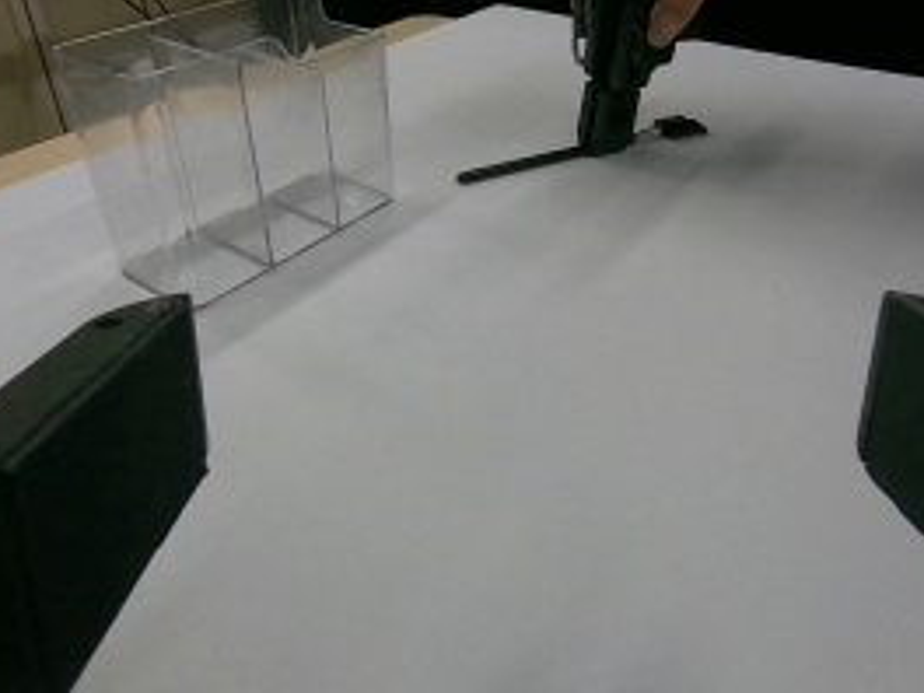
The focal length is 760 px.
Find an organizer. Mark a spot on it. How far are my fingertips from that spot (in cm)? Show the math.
Where the fingertips would meet: at (536, 322), depth: about 11.4 cm
Organizer: at (222, 96), depth: about 28.5 cm
Forward = object depth - fingertip depth = 28.5 - 11.4 = 17.1 cm
Right of the fingertips: about -10.4 cm
Down from the fingertips: about -7.4 cm
Total distance = sqrt(forward^2 + right^2 + down^2) = sqrt(17.1^2 + (-10.4)^2 + (-7.4)^2) = 21.3 cm
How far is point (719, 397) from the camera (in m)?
0.270
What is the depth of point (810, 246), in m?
0.354
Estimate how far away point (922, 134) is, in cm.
46.3
